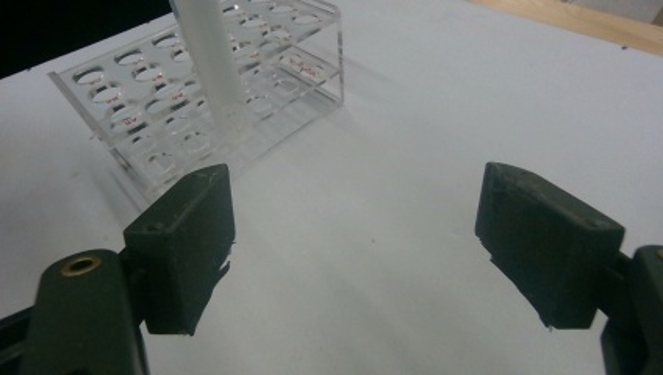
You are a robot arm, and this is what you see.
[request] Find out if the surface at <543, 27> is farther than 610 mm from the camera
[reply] no
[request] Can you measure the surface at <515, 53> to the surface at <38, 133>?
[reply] 399 mm
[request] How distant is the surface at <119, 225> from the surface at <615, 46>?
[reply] 406 mm
